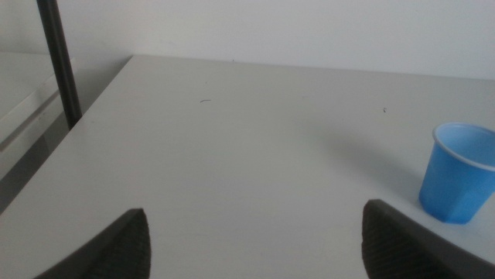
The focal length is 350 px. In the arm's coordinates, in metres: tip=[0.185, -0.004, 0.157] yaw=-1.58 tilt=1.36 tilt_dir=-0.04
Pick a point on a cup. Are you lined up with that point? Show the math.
Cup: pixel (458, 172)
Where the gripper would land, going straight down: below the picture
Gap right in the picture: about 0.184 m
Gap up in the picture: about 0.148 m
Picture right, in the arm's axes = (cos(yaw), sin(yaw)) = (cos(-1.58), sin(-1.58)) = (-0.009, -1.000)
Picture up, in the arm's axes = (-sin(yaw), cos(yaw)) = (1.000, -0.009)
Move = gap right * picture right + gap up * picture up = 0.184 * (-0.009, -1.000) + 0.148 * (1.000, -0.009) = (0.146, -0.185) m
Target = tip + move = (0.185, -0.004) + (0.146, -0.185) = (0.331, -0.189) m
Distance to move = sqrt(0.146^2 + (-0.185)^2) = 0.236 m
Lined up (within 0.02 m)? 0.236 >= 0.02, so no
